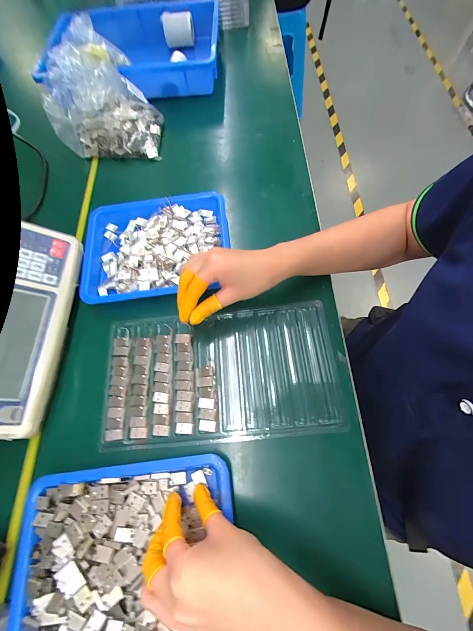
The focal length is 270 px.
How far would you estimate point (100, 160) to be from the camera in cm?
50.9

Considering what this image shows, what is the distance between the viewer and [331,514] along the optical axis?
28.6 centimetres

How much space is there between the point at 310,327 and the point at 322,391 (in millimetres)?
82

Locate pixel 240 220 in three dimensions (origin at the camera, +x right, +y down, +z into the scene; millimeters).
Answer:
(6, -155, 439)

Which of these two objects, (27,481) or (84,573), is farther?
(27,481)

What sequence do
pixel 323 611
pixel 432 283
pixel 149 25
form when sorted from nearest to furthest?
pixel 323 611 < pixel 432 283 < pixel 149 25

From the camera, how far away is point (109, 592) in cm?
25.4

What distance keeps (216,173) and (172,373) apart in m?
0.36

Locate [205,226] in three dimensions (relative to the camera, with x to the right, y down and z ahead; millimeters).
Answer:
(-49, -141, 419)

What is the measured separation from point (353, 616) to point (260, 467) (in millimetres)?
131

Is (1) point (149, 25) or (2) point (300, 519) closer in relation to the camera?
(2) point (300, 519)

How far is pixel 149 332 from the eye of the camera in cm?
36.2

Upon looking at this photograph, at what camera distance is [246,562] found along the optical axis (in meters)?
0.21

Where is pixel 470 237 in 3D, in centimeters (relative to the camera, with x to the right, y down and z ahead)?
(19.4, -6.5, 22.2)

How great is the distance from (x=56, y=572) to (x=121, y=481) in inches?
3.51

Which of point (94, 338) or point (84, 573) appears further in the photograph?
point (94, 338)

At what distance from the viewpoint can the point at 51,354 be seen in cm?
34.3

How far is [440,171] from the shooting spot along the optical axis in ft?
5.77

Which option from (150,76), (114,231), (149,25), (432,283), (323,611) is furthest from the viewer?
(149,25)

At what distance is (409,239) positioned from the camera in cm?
34.9

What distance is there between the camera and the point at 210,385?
33.2 centimetres

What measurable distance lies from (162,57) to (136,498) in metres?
0.87

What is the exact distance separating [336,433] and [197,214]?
0.37 meters
